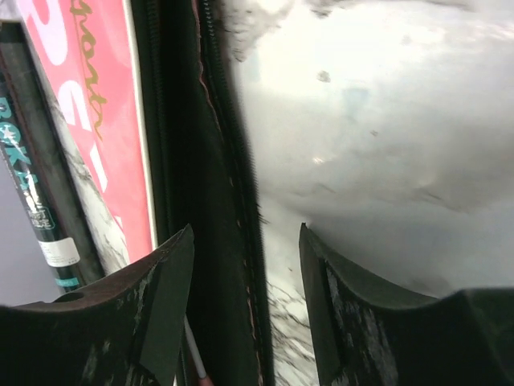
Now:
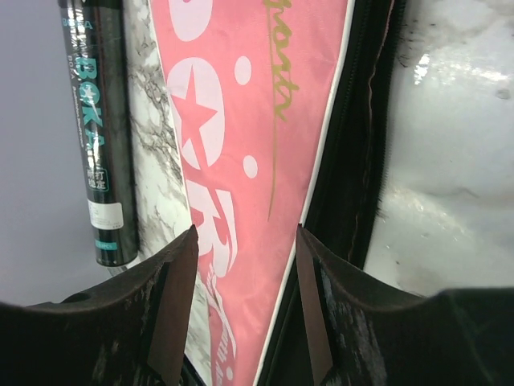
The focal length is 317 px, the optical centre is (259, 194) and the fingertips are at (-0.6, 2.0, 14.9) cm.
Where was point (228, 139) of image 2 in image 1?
[104, 162]
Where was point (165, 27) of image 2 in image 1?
[42, 54]
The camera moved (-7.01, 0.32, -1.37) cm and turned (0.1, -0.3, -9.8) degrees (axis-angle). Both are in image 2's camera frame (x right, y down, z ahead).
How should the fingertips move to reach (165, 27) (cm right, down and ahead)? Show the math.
In image 1: (42, 54)
Lens distortion: small
Without the rotation = (42, 54) rotated by (-0.1, 0.3, 9.8) degrees = (71, 21)
Parallax in x = 71 - 165 = -94 px
Pixels from centre = 71 - 259 = -188 px
Depth = (focal length · move right - pixels from centre · move ahead) / parallax = (317 · (-7.01) - (-188) · (-1.37)) / (-94) = (-2222.17 - 257.56) / (-94) = -2479.73 / (-94) = 26.4 cm
Right of the camera ≈ -8.0 cm
Down from the camera ≈ -14.1 cm
Offset = (right, down, depth) - fingertips = (-8.0, -14.1, 26.4) - (-0.6, 2.0, 14.9) = (-7.4, -16.1, 11.5) cm
Between the fingers? no
